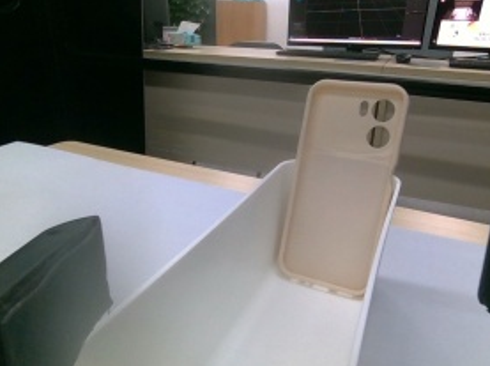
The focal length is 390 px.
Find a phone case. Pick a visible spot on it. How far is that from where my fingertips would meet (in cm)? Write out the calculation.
Where the fingertips would meet: pixel (288, 224), depth ≈ 11.2 cm
Phone case: pixel (342, 191), depth ≈ 31.8 cm
Forward = object depth − fingertip depth = 31.8 − 11.2 = 20.6 cm
Right of the fingertips ≈ 6.1 cm
Down from the fingertips ≈ -1.5 cm
Distance = √(forward² + right² + down²) = √(20.6² + 6.1² + (-1.5)²) = 21.5 cm
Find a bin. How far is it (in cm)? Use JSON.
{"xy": [237, 327], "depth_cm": 27.9}
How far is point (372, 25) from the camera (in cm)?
163.1
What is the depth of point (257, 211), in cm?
28.2
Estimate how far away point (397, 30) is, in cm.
159.1
